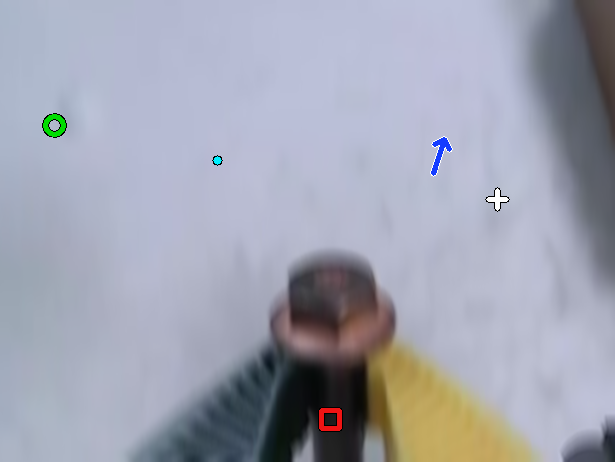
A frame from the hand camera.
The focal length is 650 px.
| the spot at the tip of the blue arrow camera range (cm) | 29 |
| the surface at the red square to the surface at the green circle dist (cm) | 23 |
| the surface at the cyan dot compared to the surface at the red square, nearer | surface at the red square |
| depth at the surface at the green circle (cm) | 30 |
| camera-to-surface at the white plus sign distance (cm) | 28 |
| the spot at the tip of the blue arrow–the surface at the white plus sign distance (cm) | 3 |
